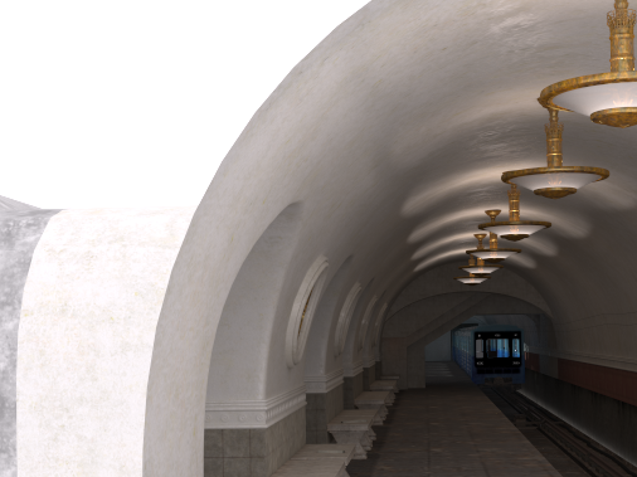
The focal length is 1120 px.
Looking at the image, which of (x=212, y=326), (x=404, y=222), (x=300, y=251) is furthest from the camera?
(x=404, y=222)

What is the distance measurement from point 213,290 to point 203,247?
740 millimetres

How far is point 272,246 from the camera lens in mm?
9640

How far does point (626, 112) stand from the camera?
21.9 ft

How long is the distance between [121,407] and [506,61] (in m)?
4.02

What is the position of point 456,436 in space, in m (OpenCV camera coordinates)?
(2.41, 3.45, 19.25)

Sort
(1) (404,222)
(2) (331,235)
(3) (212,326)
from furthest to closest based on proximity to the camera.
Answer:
(1) (404,222)
(2) (331,235)
(3) (212,326)

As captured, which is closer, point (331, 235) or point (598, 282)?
point (331, 235)

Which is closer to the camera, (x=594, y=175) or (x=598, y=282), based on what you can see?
(x=594, y=175)

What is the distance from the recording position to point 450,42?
25.1 feet

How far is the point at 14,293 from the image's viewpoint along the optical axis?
7.80 metres

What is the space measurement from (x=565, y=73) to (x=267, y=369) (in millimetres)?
3714

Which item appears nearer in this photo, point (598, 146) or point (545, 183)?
point (545, 183)

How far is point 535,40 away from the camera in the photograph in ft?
27.5

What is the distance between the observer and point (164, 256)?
791 centimetres

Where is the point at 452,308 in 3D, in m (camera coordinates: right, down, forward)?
(4.35, 2.28, 35.98)

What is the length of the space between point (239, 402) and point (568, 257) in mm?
15064

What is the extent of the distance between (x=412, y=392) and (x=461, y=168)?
20.8 meters

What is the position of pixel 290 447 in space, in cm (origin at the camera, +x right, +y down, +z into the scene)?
(-30, 223, 1180)

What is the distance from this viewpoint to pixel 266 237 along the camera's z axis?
9560 millimetres

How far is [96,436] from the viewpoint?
750cm

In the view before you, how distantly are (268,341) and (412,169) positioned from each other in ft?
10.4

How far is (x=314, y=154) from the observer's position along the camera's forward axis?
7.93 meters
